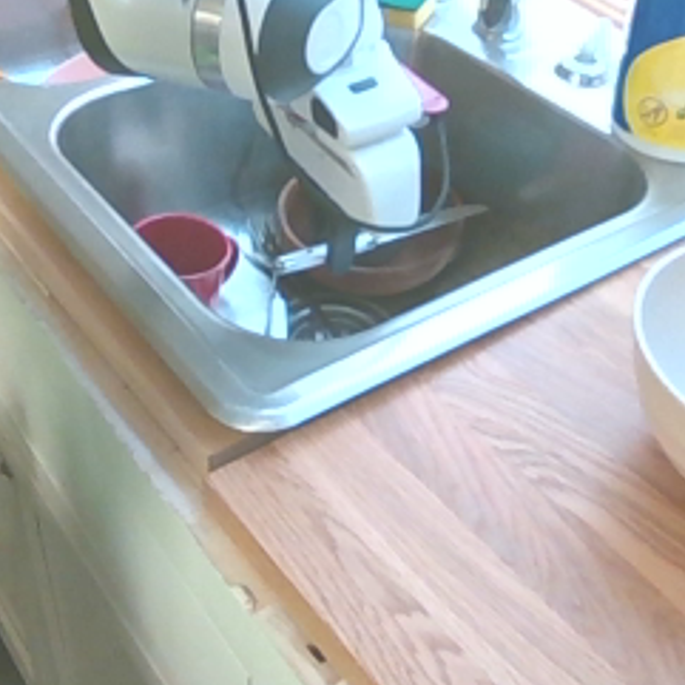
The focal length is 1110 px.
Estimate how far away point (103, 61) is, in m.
0.72
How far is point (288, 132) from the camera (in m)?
0.87
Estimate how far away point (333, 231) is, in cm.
87.9
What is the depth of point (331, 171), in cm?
82.1
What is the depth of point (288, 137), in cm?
87.7
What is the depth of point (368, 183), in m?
0.76
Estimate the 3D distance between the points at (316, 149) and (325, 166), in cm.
1.5
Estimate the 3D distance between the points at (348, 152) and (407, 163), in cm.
4.3
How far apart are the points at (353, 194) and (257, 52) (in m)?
0.18
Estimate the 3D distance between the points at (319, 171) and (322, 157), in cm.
1.8
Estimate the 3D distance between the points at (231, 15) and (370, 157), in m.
0.16
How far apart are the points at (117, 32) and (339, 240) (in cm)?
27.4
